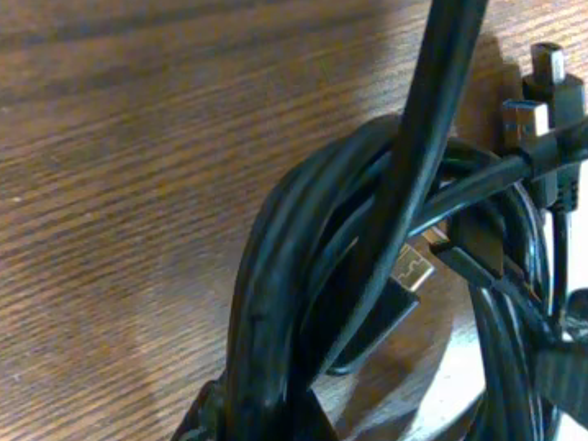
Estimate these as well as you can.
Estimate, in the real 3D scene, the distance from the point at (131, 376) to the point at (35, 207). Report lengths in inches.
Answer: 1.7in
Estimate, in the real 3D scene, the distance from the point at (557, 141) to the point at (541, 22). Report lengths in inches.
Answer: 2.7in
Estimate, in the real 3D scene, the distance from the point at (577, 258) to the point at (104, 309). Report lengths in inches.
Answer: 6.4in
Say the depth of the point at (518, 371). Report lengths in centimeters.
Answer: 14.1cm
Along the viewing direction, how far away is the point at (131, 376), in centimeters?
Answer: 11.9cm
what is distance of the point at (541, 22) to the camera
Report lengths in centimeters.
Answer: 17.1cm
